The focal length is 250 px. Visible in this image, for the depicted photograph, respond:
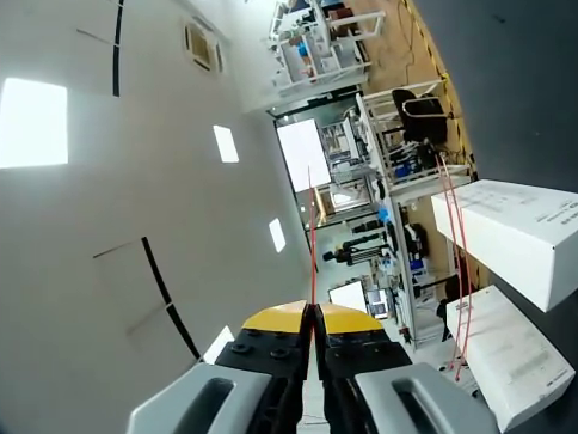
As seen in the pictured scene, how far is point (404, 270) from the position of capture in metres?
1.832

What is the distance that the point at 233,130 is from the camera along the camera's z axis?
13.152ft

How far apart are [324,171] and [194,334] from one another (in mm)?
1947

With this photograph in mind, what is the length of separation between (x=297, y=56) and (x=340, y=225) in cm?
388.8

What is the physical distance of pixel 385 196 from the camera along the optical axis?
1770mm

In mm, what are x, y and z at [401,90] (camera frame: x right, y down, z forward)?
(583, -658, 1099)

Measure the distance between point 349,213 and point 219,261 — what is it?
3.768 metres

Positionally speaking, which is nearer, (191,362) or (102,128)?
(102,128)

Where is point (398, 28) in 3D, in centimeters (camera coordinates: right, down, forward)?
(107.0, -190.0, 183.5)

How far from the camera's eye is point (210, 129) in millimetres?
3280

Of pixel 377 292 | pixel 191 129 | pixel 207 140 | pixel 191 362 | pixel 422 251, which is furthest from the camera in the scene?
pixel 422 251

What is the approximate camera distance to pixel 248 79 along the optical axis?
4.362 meters

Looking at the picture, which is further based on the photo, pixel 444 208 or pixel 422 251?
pixel 422 251

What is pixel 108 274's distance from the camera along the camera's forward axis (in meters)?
1.389

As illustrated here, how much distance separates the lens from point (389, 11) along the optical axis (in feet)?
5.902

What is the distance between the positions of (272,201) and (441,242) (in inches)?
132.93

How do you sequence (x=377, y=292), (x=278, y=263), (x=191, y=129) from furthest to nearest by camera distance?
1. (x=278, y=263)
2. (x=191, y=129)
3. (x=377, y=292)

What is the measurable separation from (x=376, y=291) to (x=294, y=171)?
1.474m

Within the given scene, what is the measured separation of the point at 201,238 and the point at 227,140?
1.817 m

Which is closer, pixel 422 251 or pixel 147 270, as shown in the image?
pixel 147 270

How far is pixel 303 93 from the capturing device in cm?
438.0

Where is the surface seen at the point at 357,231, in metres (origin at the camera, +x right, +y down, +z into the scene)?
(1.414, 0.309, 5.082)

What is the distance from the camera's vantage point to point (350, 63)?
12.245ft
